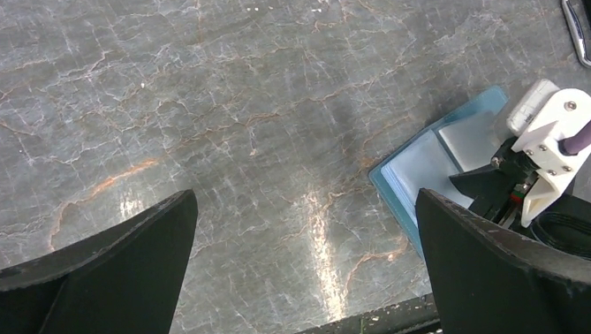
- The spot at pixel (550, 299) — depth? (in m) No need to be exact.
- about 0.07 m
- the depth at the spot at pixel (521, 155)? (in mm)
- about 206 mm
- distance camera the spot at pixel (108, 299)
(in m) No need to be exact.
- about 0.09 m
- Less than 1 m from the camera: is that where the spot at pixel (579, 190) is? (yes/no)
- yes
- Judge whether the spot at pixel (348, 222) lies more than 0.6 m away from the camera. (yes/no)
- no
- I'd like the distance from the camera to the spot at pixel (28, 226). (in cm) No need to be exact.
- about 29 cm
